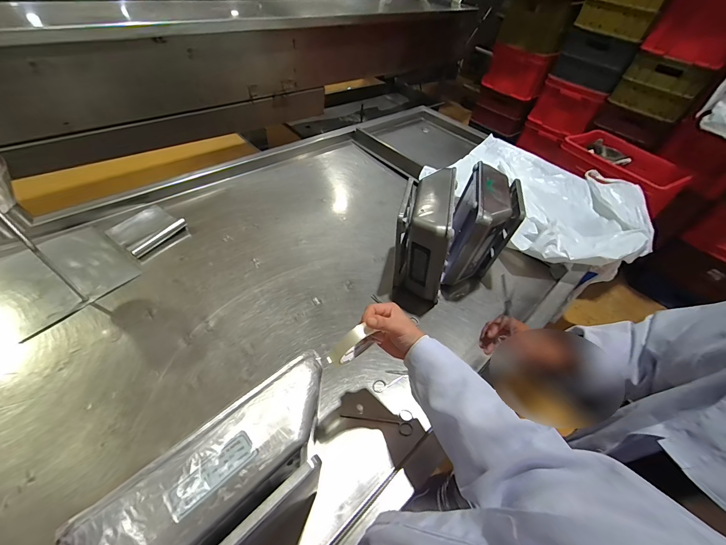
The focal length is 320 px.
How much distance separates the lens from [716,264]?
5.736ft

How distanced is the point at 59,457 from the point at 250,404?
42.6cm

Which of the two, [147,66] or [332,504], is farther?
[147,66]

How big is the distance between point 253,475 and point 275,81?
1702 mm

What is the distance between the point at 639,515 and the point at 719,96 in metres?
1.724

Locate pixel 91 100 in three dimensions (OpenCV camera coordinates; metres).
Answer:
(-1.034, -0.651, 1.209)

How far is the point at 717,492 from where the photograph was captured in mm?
319

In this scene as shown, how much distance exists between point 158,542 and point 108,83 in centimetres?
155.1

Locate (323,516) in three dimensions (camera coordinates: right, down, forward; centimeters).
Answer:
(-6.2, 38.5, 50.2)

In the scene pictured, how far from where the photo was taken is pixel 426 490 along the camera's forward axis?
3.144 feet

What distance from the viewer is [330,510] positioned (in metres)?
0.508

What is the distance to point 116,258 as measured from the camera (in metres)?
0.799

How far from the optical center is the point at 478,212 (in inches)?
27.68

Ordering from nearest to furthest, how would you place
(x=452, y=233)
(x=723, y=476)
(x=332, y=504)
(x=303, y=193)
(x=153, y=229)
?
(x=723, y=476)
(x=332, y=504)
(x=452, y=233)
(x=153, y=229)
(x=303, y=193)

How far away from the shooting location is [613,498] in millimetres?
266

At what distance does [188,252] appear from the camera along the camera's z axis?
84.6 cm

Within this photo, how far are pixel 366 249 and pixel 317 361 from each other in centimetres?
55.5

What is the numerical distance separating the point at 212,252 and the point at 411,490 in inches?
28.36

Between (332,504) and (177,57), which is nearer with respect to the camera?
(332,504)

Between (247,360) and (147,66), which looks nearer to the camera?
(247,360)

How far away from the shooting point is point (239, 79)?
145.3 cm

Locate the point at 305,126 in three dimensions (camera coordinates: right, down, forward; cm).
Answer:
(-39.3, -98.9, 215.7)

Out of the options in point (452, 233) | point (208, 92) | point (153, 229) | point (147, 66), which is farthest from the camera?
point (208, 92)
